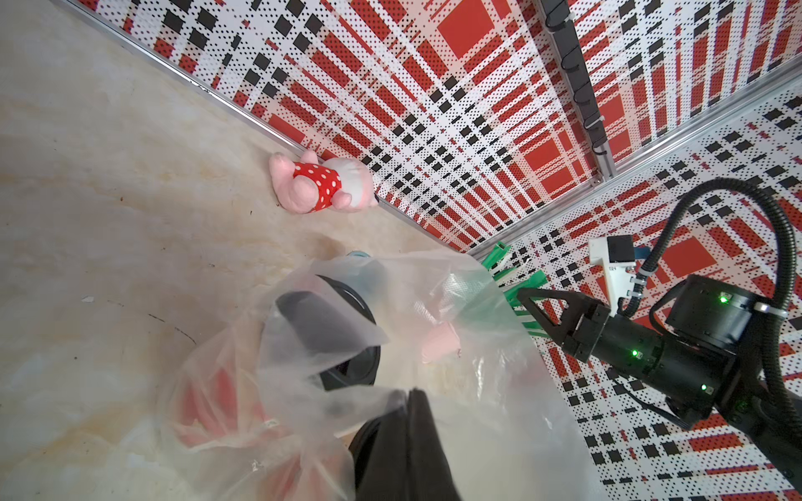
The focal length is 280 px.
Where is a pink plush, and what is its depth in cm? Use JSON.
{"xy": [313, 185], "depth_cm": 39.1}
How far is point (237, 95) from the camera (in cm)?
49.1
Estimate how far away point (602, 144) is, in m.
0.63
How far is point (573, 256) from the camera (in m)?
0.77
